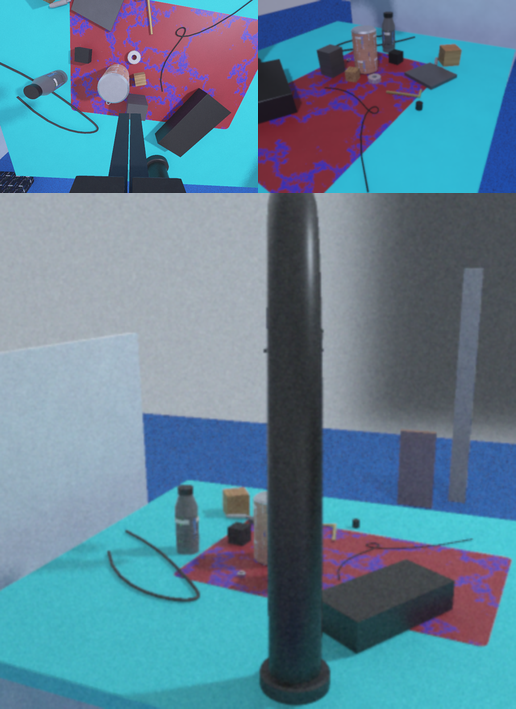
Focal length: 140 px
the cube at (140, 78) depth (from camera):
36.6 cm
front-most of the gear at (133, 60), the can at (114, 84):
the can
camera-to-hex key at (149, 16) distance:
33.1 cm
the bottle at (45, 84) camera range:
29.8 cm
the block at (137, 105) depth:
34.7 cm
camera proximity the spot at pixel (67, 116) vs the spot at pixel (215, 105):
the spot at pixel (215, 105)
camera depth of the spot at pixel (71, 95):
41.4 cm
